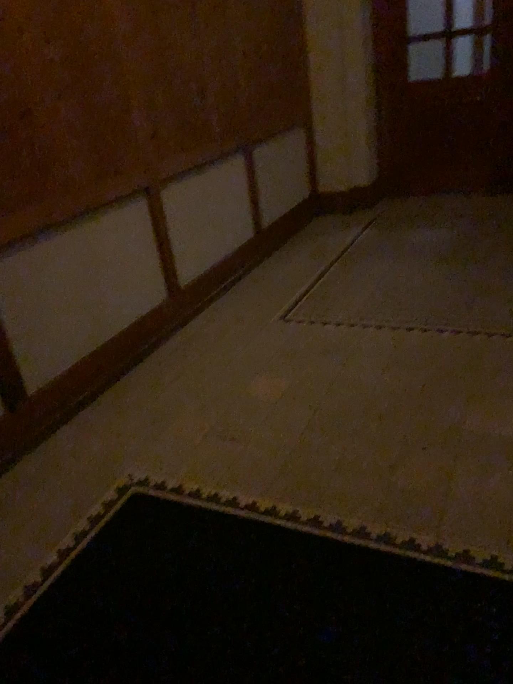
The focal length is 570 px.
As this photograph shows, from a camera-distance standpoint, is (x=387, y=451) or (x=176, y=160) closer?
(x=387, y=451)

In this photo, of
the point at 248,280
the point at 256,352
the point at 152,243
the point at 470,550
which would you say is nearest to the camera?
the point at 470,550

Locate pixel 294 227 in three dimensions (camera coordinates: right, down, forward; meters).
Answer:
(0.34, -0.94, 4.98)

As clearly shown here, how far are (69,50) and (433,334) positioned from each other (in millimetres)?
2203

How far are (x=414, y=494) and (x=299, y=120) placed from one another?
12.8ft

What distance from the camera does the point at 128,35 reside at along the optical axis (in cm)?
285

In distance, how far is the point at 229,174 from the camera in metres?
3.98

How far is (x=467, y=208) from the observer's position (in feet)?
16.3

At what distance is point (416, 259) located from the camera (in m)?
3.99

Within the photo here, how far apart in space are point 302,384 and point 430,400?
585 mm

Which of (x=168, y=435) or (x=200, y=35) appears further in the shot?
(x=200, y=35)

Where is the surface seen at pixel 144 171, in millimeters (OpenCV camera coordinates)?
(-604, -890, 3096)

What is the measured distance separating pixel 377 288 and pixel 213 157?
1370 mm

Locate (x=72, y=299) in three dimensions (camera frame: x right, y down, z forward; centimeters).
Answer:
(-87, -17, 271)

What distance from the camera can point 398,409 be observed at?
2.43m

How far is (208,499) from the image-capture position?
2051mm

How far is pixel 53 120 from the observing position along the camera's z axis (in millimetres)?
2473

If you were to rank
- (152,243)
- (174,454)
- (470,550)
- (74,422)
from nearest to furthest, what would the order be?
(470,550)
(174,454)
(74,422)
(152,243)

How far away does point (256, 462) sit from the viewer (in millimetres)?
2215

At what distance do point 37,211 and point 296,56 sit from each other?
10.7 feet

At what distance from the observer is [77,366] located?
277cm

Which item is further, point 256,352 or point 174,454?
point 256,352

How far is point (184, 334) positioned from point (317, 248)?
1598 millimetres
